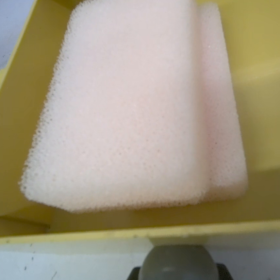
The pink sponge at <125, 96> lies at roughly 9 centimetres from the camera.
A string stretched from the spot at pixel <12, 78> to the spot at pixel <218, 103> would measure 12 centimetres.
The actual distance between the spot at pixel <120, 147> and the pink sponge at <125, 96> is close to 2 centimetres.
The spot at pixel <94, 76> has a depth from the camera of 11 centimetres.
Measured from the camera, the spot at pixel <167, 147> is 8 centimetres away.
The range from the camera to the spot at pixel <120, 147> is 8 centimetres.
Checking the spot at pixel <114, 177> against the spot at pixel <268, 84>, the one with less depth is the spot at pixel <114, 177>.
